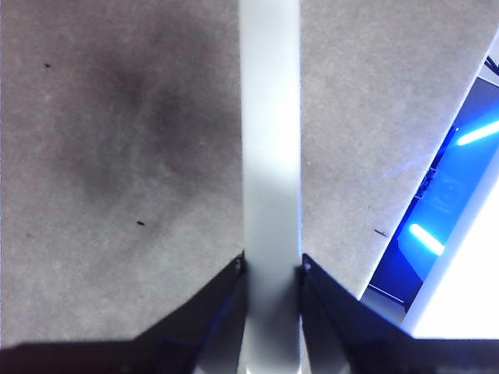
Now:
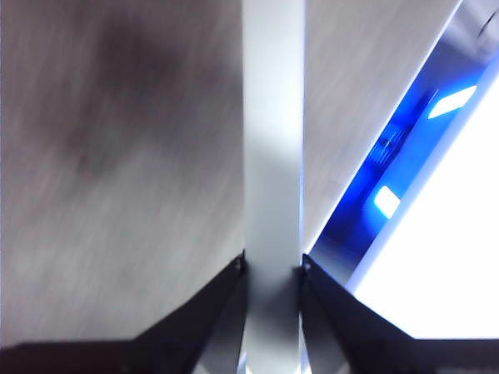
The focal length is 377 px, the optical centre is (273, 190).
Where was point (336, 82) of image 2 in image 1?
[375, 135]
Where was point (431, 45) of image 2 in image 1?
[464, 93]
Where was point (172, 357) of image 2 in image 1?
on the gripper
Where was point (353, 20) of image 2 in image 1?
[386, 77]
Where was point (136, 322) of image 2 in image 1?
out of view
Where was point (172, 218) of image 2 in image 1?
hidden
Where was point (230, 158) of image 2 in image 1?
hidden
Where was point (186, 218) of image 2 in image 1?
hidden
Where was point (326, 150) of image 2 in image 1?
[369, 200]
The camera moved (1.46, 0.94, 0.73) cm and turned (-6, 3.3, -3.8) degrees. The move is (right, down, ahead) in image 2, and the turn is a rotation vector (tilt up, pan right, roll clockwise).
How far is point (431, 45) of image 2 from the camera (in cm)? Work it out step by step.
Same point in image 1: (464, 93)
Lens distortion: small
Corrected for the turn = (464, 93) rotated by (6, -3.3, 3.8) degrees = (450, 65)
Parallax in y = 65 - 45 = 20 px
Pixels from centre = 65 - 190 = -125 px
Depth = (focal length × move down - pixels from centre × move ahead) / parallax = (377 × 0.94 - (-125) × 0.73) / 20 = (354.38 - (-91.25)) / 20 = 445.63 / 20 = 22.3 cm
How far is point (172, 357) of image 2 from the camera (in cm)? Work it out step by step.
Same point in image 1: it moves with the camera, so can't triangulate
Depth by eye ≈ 6.2 cm
